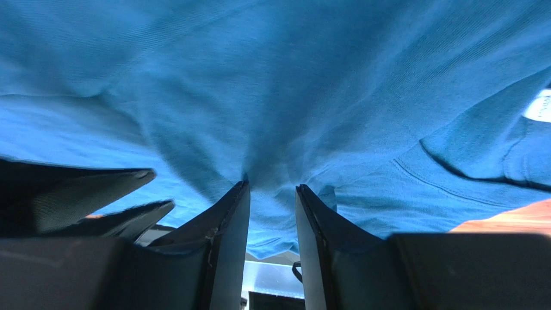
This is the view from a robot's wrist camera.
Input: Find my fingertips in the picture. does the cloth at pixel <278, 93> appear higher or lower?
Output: higher
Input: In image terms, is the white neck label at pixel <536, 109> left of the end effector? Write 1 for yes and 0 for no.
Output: 0
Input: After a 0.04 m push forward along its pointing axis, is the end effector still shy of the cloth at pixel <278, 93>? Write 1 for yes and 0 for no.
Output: 0
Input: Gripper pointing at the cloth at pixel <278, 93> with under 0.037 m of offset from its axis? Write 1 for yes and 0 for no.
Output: 0
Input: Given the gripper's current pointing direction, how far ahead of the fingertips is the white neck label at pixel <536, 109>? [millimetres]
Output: 7
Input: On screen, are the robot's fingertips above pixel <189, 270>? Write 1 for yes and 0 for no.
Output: 1
